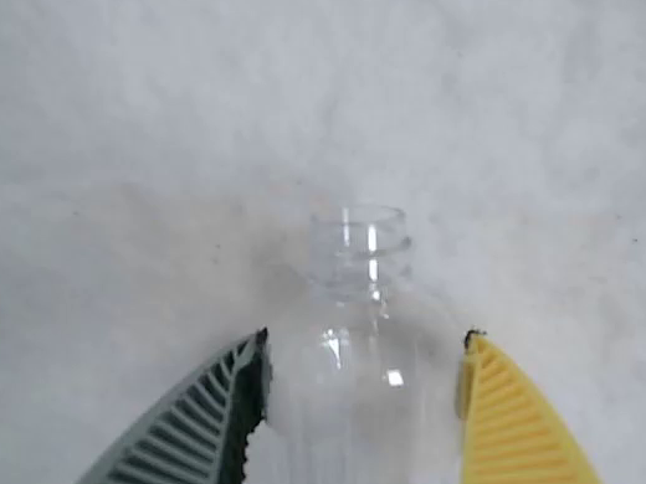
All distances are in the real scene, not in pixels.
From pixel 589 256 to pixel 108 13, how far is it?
12.0cm

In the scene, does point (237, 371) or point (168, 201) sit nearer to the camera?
point (237, 371)

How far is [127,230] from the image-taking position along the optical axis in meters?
0.134

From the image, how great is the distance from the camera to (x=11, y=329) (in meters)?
0.140

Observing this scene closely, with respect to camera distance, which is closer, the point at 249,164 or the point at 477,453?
the point at 477,453

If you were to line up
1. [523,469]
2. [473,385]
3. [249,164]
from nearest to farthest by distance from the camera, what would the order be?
[523,469], [473,385], [249,164]

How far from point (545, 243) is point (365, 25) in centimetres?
6.3

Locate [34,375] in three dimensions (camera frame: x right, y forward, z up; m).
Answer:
(-0.073, 0.142, -0.034)

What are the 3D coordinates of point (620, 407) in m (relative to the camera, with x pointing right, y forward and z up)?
(0.074, 0.137, -0.041)

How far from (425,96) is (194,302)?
7.2cm

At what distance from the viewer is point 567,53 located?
0.120m

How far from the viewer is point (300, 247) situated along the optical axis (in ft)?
0.434

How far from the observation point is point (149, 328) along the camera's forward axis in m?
0.139

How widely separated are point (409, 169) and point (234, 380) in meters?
0.060

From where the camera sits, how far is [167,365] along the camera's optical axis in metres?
0.140

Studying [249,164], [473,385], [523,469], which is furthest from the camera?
[249,164]

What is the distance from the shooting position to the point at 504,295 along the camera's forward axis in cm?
13.2

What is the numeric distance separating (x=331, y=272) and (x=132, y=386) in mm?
61

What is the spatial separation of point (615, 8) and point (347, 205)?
0.227ft

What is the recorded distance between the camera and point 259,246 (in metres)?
0.133

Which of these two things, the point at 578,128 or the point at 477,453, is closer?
the point at 477,453

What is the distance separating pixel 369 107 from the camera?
12.5 centimetres

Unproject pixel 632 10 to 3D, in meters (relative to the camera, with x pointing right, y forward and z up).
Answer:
(0.064, 0.118, 0.048)
